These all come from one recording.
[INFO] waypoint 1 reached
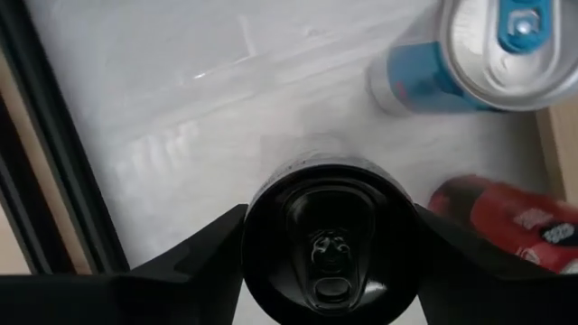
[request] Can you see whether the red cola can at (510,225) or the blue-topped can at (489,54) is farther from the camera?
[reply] The red cola can
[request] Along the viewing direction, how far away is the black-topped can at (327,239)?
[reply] 8.3 centimeters
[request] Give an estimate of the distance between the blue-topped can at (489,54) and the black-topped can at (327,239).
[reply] 8.0 centimeters
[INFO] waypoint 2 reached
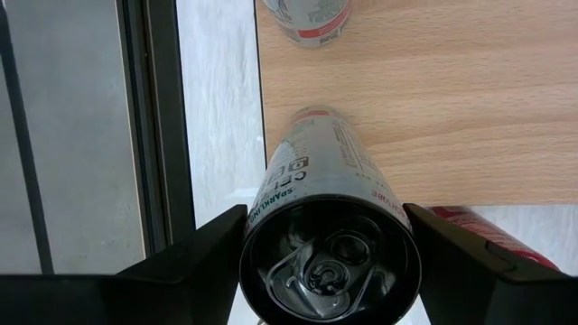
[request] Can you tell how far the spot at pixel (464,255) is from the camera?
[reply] 6.8 centimeters
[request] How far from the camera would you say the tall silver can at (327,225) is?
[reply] 8.4 centimeters
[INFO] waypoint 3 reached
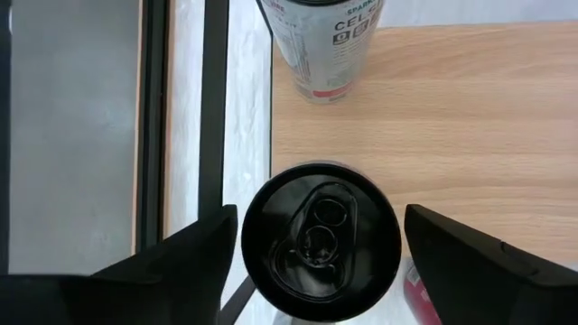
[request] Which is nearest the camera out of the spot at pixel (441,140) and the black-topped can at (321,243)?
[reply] The black-topped can at (321,243)
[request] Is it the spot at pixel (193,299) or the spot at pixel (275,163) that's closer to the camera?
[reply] The spot at pixel (193,299)
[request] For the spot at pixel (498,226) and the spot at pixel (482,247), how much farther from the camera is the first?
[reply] 15.6 centimeters
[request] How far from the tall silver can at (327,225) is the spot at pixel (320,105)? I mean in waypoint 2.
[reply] 15.6 centimeters
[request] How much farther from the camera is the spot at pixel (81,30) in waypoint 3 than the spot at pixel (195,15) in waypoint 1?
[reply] 10.0 centimeters
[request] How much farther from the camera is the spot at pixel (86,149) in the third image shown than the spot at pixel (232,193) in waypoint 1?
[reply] 7.6 centimeters
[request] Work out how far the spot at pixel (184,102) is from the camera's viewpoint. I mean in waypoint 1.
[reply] 23.8 centimeters
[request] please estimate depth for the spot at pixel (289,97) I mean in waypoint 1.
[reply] 23.1 centimeters
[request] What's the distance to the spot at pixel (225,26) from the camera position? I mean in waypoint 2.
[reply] 27.8 centimeters
